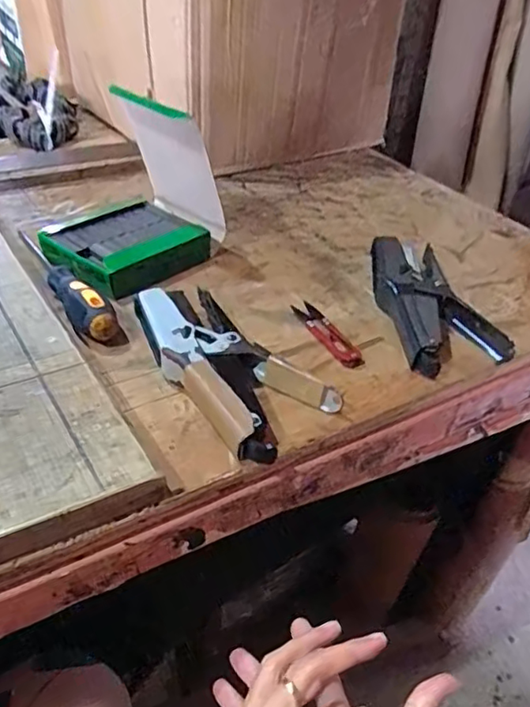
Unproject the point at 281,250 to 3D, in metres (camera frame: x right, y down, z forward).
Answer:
(0.018, -0.107, 0.646)

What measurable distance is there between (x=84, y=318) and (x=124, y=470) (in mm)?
170

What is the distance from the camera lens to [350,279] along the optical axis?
1.975ft

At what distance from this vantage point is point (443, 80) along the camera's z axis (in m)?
2.067

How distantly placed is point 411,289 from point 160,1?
441mm

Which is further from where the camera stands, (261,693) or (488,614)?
(488,614)

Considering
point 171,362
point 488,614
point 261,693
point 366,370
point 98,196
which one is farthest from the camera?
point 488,614

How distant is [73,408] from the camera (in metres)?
0.384

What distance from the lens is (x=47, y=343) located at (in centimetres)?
44.1

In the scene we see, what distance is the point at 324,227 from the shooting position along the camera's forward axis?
70.0cm

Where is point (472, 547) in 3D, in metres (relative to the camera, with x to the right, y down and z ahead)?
(0.327, 0.307, 0.870)

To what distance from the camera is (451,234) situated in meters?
0.706

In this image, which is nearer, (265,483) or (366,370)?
(265,483)

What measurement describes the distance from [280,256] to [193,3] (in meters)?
0.284

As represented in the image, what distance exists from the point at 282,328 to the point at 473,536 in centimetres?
55.5

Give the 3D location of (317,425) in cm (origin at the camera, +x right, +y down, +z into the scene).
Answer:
(3.9, 5.4, 41.9)

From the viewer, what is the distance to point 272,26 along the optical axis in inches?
28.98

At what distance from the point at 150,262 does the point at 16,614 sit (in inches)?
13.45

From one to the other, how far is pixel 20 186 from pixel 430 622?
0.926 m

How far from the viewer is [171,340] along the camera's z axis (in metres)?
0.441

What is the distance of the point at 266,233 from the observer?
0.678 m

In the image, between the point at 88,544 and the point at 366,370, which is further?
the point at 366,370

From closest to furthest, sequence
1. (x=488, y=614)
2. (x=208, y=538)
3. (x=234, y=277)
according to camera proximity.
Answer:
1. (x=208, y=538)
2. (x=234, y=277)
3. (x=488, y=614)
